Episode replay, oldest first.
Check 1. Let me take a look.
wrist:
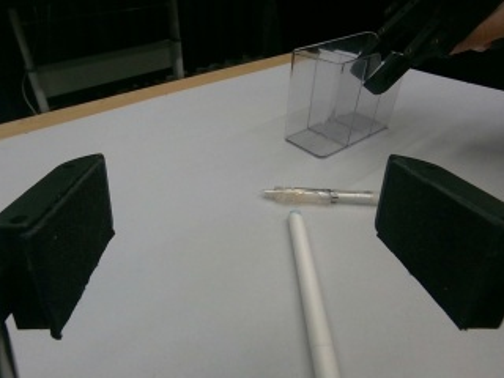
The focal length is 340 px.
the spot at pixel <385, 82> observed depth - 346 mm
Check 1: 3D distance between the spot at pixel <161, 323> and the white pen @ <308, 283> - 97 mm
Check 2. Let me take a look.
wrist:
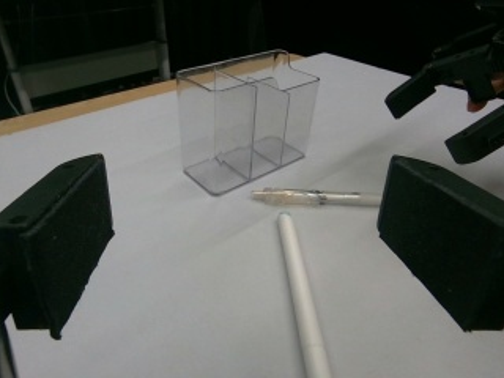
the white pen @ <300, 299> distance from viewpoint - 219 mm
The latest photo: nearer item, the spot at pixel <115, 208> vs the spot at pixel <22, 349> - The spot at pixel <22, 349>
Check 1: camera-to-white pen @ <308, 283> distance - 227 mm
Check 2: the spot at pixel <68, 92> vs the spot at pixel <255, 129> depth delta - 1406 mm
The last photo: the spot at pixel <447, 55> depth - 317 mm
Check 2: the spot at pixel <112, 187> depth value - 322 mm
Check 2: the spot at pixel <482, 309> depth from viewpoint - 80 mm
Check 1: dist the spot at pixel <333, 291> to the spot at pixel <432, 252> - 158 mm
